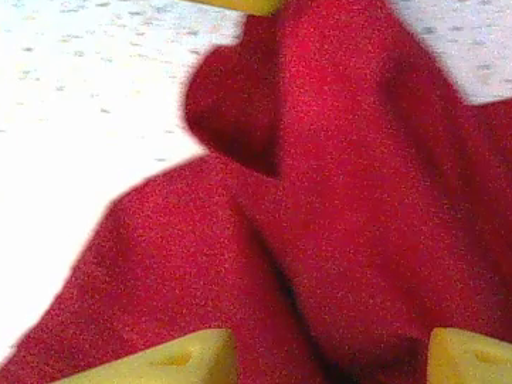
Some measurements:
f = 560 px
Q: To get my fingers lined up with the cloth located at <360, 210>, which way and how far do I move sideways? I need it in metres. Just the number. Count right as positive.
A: 0.007
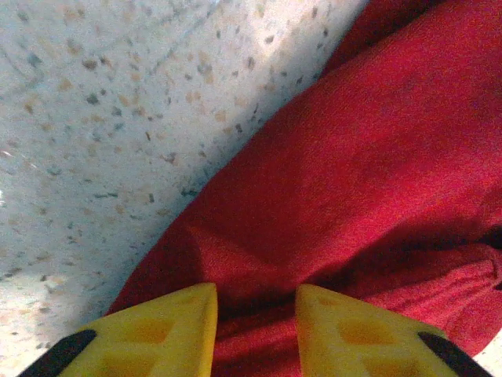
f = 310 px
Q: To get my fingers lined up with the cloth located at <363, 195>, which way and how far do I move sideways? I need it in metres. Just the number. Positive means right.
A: 0.037
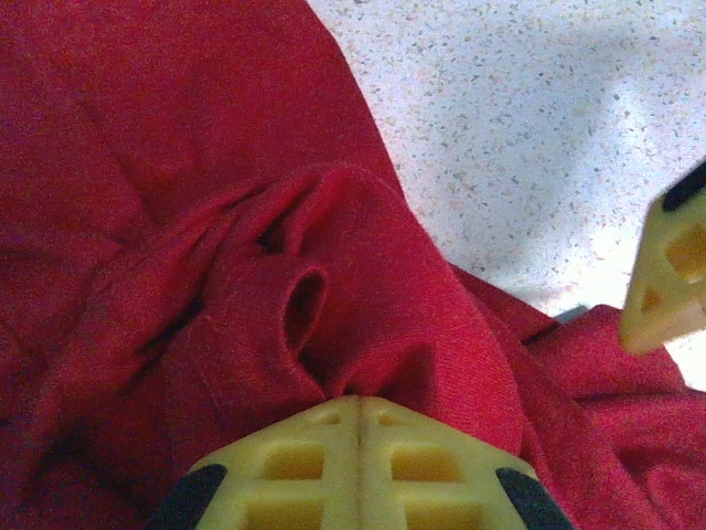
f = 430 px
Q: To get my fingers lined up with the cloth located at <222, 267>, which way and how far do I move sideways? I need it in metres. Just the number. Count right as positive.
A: -0.035
